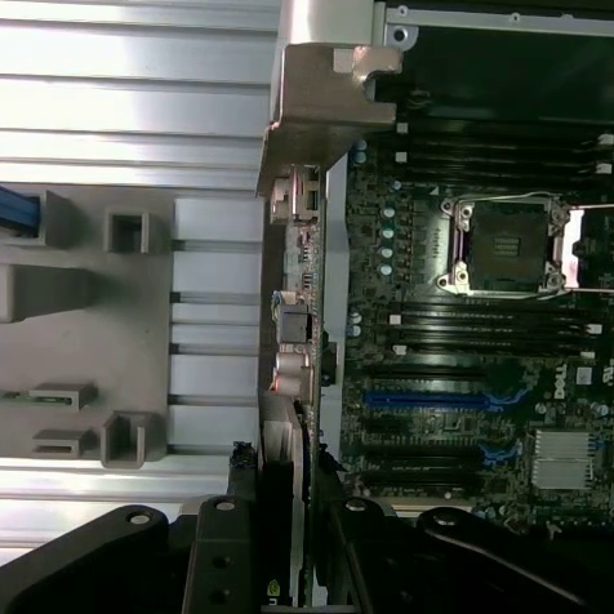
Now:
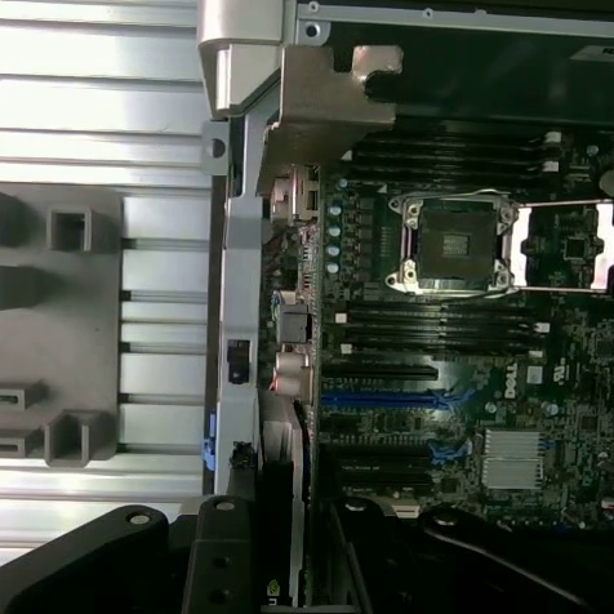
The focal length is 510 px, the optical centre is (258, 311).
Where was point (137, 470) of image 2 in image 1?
[189, 471]
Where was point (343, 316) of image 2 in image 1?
[397, 318]
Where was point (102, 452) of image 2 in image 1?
[154, 453]
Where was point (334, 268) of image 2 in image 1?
[387, 270]
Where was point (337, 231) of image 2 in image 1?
[390, 233]
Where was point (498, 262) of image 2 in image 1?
[549, 264]
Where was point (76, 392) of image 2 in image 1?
[126, 394]
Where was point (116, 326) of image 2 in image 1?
[167, 328]
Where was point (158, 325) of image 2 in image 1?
[208, 327]
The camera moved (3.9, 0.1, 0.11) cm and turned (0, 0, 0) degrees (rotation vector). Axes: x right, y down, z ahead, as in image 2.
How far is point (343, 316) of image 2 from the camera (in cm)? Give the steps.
In image 1: (397, 318)
Lens distortion: small
With the camera's turn undone = (397, 318) rotated by (0, 0, 0) degrees = (397, 318)
Shift in x = 397 − 343 = 54 px
Pixels from centre = 397 − 258 = 139 px
Depth = (focal length × move right − pixels from centre × move ahead) ÷ shift = (510 × 3.9 − 139 × 0.11) ÷ 54 = (1989 − 15.29) ÷ 54 = 1973.71 ÷ 54 = 36.6 cm
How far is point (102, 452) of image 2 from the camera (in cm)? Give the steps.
In image 1: (154, 453)
Lens distortion: small
With the camera's turn undone = (154, 453) rotated by (0, 0, 0) degrees = (154, 453)
Shift in x = 154 − 102 = 52 px
Pixels from centre = 154 − 258 = -104 px
Depth = (focal length × move right − pixels from centre × move ahead) ÷ shift = (510 × 3.9 − (-104) × 0.11) ÷ 52 = (1989 − (-11.44)) ÷ 52 = 2000.44 ÷ 52 = 38.5 cm
